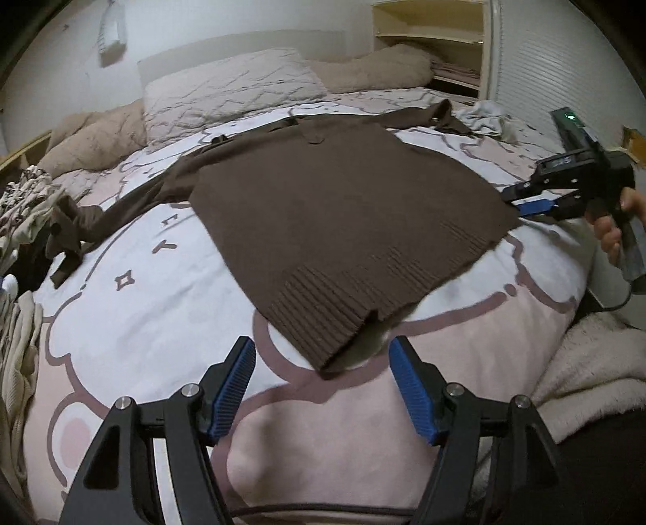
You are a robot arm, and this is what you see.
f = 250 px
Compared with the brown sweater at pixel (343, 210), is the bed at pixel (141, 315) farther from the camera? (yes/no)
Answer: no
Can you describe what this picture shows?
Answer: A brown sweater is spread out on a bed with a patterned sheet and pillows, with black and blue gripper jaws in front and a hand holding another black device on the right.
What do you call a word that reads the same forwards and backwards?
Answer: A palindrome.
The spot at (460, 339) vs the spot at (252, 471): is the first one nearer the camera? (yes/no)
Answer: no
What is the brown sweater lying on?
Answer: On the bed, over the patterned sheet.
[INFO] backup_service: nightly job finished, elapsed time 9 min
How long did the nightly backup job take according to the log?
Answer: The nightly backup job took 9 min.
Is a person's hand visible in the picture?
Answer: Yes, at the right edge.
